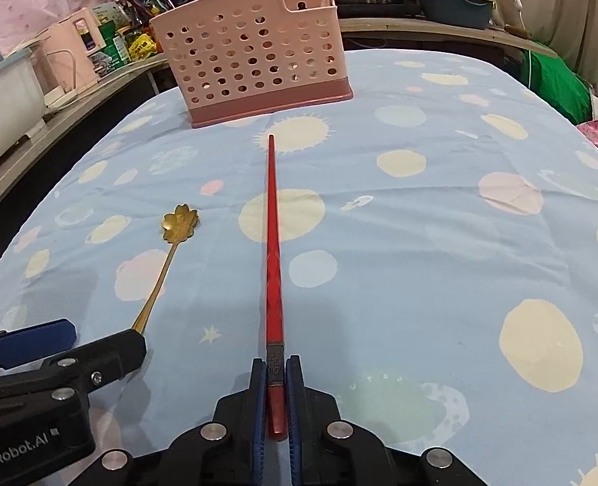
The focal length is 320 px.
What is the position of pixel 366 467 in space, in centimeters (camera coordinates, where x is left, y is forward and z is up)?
(-1.6, 5.7, -4.9)

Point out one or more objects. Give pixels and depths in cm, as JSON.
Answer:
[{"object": "red chopstick", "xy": [274, 258], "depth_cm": 16.3}]

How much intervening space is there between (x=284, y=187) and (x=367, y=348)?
12.7 cm

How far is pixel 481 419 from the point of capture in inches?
3.64

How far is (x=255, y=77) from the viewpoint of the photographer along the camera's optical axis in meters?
0.30

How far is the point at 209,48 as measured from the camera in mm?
276

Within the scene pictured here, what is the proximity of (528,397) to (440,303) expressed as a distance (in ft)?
0.19

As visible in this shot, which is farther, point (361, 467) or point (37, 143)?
point (37, 143)

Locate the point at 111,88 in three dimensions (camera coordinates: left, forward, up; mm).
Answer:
(363, 513, 328)

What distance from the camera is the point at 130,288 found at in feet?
0.57

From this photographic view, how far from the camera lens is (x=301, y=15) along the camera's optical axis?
25.3cm

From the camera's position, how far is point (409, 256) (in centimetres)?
15.5

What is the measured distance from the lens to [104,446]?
0.10m

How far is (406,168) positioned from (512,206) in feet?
0.25

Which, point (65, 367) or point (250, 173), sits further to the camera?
point (250, 173)

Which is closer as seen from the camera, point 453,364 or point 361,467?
point 361,467

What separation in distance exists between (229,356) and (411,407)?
0.08 m

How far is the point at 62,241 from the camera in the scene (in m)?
0.24
